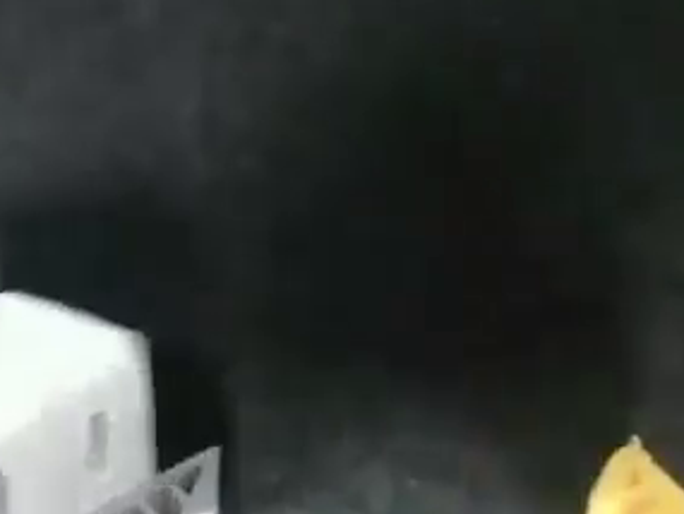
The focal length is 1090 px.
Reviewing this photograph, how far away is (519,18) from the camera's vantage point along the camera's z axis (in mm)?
108

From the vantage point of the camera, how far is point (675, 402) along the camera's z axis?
0.394ft

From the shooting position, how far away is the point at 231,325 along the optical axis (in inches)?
4.74

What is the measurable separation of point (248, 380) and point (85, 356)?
0.02 metres

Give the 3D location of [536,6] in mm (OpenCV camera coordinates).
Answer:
(18, -24, 107)

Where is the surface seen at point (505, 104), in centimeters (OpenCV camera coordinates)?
(1.6, -1.5, 11.0)

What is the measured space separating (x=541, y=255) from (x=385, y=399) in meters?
0.02

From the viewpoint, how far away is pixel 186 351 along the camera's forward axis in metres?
0.12

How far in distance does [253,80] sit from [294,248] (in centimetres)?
1.8

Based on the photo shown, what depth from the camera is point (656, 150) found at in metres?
0.11

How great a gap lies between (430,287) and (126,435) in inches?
1.47

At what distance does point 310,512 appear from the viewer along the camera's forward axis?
12.8 cm

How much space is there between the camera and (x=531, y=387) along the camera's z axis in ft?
0.40

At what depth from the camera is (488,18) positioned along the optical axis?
0.11m

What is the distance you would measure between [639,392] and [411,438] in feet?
0.08

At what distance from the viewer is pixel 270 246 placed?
117 millimetres

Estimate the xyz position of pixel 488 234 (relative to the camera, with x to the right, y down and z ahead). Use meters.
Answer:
(0.015, -0.002, 0.115)
